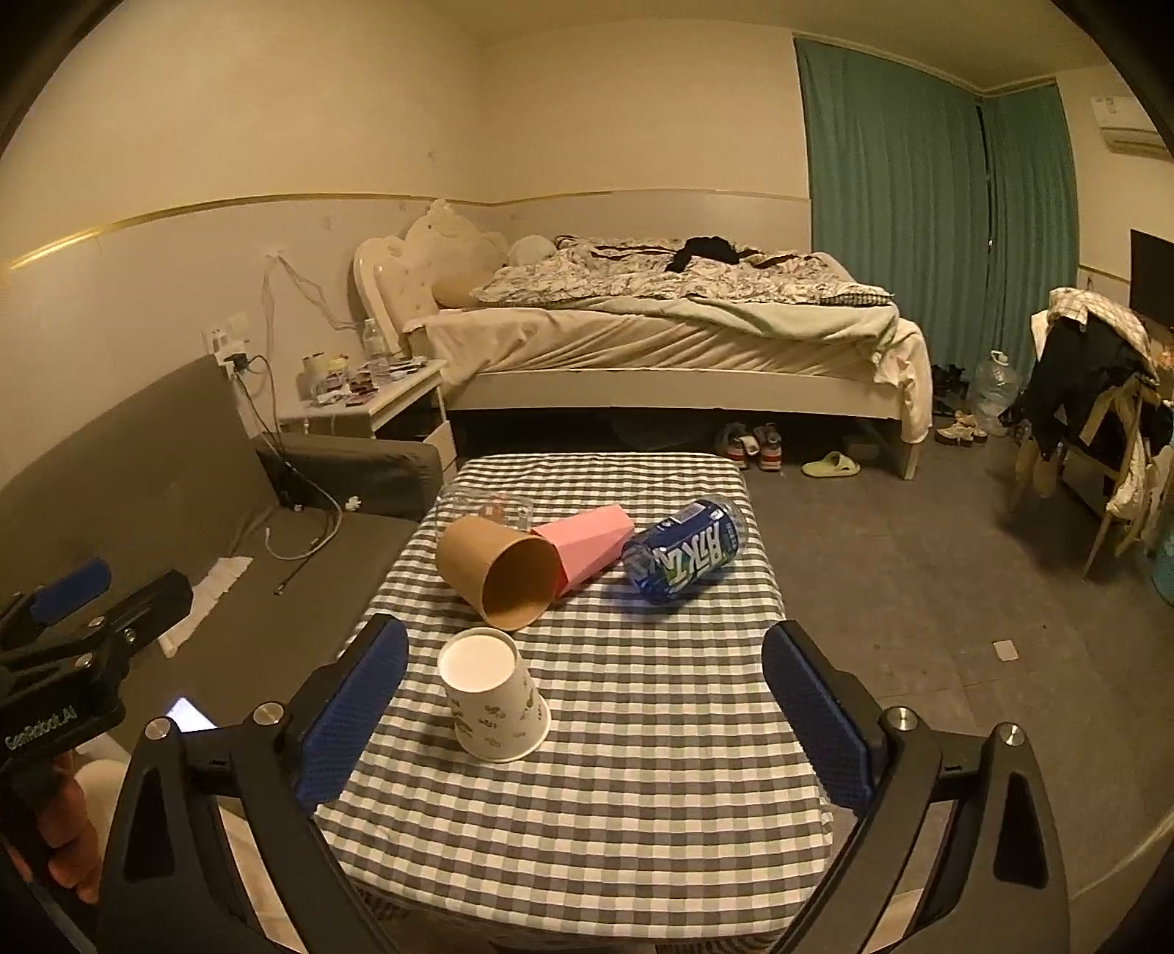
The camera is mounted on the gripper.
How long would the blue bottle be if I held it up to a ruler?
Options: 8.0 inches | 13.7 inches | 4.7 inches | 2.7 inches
4.7 inches
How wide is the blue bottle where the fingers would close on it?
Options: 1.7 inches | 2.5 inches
2.5 inches
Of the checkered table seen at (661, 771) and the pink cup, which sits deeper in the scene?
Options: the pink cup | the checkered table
the pink cup
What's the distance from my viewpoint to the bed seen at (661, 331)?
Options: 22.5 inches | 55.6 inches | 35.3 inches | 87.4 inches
55.6 inches
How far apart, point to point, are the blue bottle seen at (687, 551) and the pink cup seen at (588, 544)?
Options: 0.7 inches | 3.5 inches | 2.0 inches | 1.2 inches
3.5 inches
